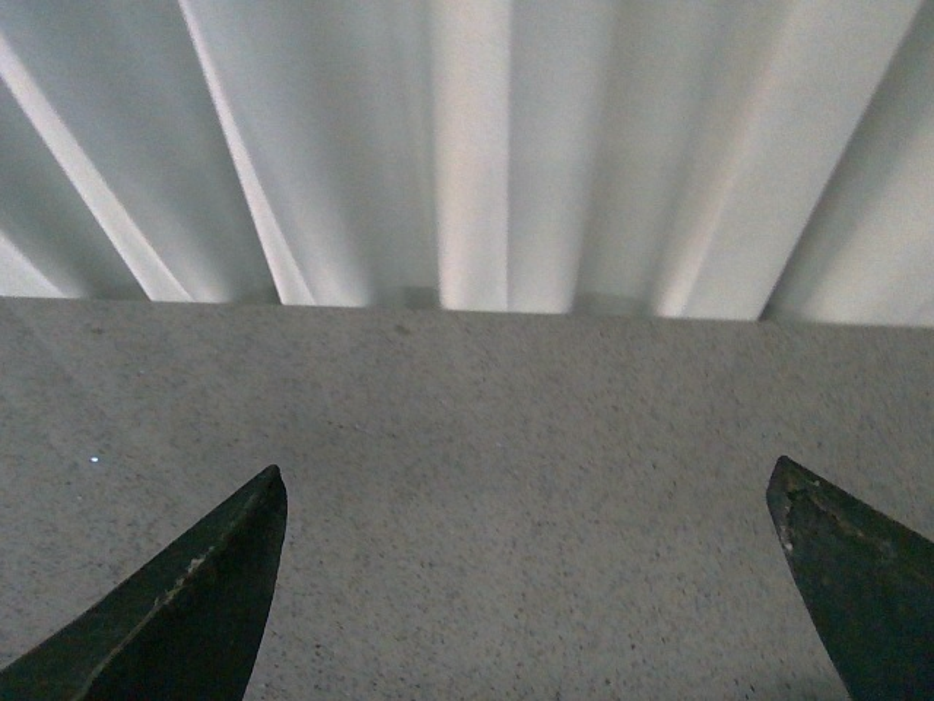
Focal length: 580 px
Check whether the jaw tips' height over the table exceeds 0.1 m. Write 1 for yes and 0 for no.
1

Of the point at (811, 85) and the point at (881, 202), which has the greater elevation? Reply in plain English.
The point at (811, 85) is higher.

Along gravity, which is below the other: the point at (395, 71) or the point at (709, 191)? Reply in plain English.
It's the point at (709, 191).

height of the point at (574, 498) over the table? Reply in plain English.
It's 0.000 m up.

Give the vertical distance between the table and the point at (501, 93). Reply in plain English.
Its height is 0.217 m.

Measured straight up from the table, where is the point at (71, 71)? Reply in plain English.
It's 0.228 m up.

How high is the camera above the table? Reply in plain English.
It's 0.381 m up.

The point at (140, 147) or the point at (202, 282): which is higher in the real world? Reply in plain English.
It's the point at (140, 147).

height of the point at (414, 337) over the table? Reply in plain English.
Its height is 0.000 m.

